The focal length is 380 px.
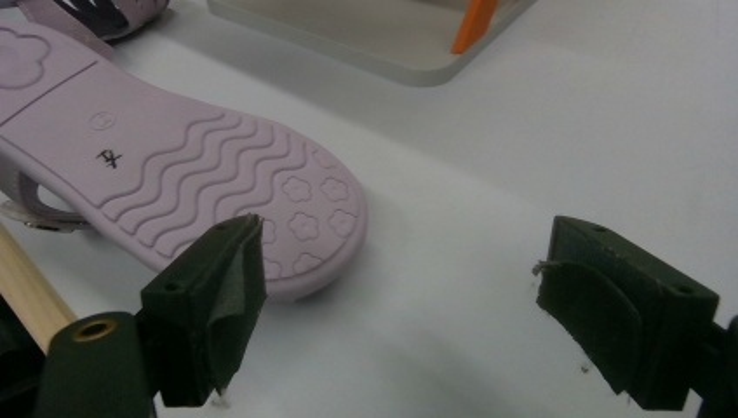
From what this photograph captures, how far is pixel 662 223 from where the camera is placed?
0.567ft

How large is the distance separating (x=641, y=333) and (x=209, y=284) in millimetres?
79

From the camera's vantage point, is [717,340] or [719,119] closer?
[717,340]

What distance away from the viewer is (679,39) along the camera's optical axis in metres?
0.271

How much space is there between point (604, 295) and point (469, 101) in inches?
7.04

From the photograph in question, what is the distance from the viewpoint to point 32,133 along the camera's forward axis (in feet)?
0.461

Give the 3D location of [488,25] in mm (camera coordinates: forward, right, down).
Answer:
(255, 82, -126)

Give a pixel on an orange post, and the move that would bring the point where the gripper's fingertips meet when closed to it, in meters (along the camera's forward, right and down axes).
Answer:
[474,21], offset (0.125, 0.059, -0.127)

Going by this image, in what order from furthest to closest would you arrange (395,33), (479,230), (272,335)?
(395,33), (479,230), (272,335)

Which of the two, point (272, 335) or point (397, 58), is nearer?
point (272, 335)

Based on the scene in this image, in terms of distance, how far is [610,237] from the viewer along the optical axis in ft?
0.268

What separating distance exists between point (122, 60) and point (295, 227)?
9.40 inches

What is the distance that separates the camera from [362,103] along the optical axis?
0.236 m

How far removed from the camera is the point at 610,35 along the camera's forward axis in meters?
0.277

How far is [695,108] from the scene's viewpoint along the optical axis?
0.222 m

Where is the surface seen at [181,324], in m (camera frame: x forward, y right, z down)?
(0.063, -0.031, 0.019)

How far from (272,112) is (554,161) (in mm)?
165

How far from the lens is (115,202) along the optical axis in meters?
0.134
